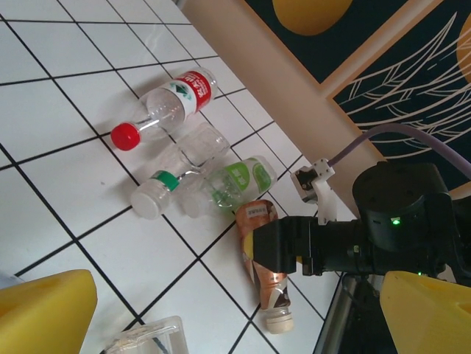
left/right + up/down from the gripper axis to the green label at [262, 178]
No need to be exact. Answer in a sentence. It's 38 mm to the right and 119 mm down in the gripper's frame.
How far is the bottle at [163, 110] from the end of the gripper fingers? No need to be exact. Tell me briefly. Something like 349 mm.
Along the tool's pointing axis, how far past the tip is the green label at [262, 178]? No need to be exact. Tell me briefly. That'd be 317 mm.
